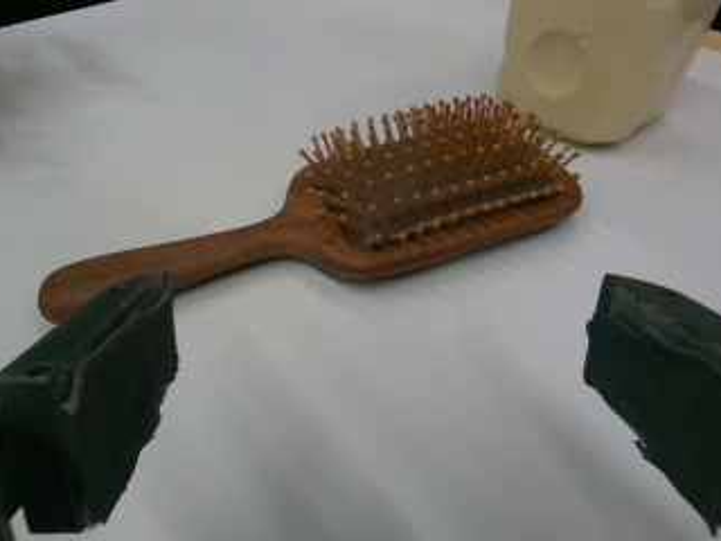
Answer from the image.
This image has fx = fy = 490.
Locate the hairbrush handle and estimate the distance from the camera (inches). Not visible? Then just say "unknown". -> 181,258, 7.8 inches
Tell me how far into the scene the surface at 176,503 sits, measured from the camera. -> 5.8 inches
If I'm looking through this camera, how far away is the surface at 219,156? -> 11.1 inches
